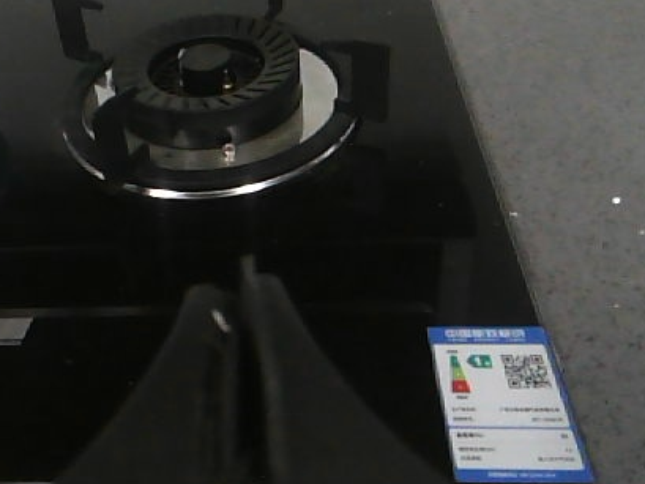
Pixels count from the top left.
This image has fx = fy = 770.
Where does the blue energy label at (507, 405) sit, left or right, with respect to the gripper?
right
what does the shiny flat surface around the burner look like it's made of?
Black glass
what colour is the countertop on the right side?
The countertop is grey.
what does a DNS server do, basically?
Turns domain names into IP addresses
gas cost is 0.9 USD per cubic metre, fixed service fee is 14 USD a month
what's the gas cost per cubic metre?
The gas cost is 0.9 USD per cubic metre.
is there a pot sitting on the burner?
No, nothing on it
